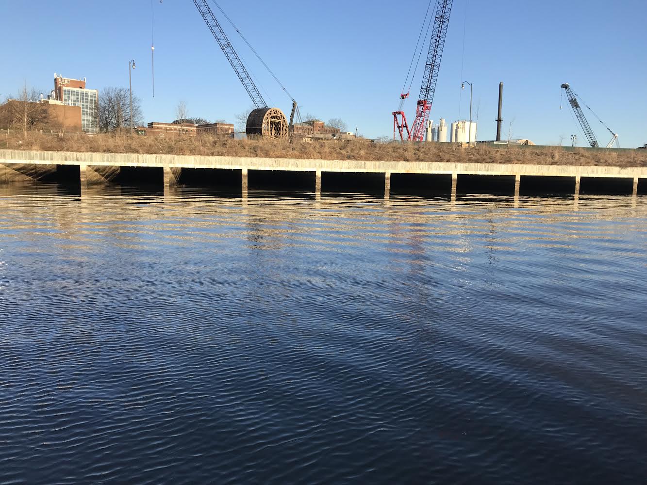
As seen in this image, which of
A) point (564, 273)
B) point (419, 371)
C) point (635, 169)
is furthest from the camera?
point (635, 169)

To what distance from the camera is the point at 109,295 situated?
35.8 feet

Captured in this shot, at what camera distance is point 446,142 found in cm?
7694

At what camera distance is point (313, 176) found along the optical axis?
5309 cm

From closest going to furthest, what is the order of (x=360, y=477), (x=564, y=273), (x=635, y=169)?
(x=360, y=477) → (x=564, y=273) → (x=635, y=169)

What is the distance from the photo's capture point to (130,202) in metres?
32.8

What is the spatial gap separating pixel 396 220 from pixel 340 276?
14.0 metres

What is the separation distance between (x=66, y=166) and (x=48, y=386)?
53.4 metres

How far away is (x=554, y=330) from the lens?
944 cm

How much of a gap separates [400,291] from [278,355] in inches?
189

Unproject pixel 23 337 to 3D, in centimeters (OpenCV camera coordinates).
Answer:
(-474, 150, 833)

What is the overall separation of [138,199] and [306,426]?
109ft

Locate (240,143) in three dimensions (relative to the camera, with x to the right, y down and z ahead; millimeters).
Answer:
(-11087, -13118, 69938)

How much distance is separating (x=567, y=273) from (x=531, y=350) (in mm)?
6977

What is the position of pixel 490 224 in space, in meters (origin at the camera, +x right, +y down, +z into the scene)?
(8.34, -0.91, 26.31)

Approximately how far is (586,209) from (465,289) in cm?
2833

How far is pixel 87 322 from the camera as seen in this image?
9.15 m

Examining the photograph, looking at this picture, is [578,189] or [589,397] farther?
[578,189]

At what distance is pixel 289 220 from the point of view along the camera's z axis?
2586 cm

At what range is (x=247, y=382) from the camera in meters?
6.95

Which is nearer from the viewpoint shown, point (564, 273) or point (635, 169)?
point (564, 273)

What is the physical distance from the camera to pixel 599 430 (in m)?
5.98

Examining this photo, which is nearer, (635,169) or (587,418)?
(587,418)
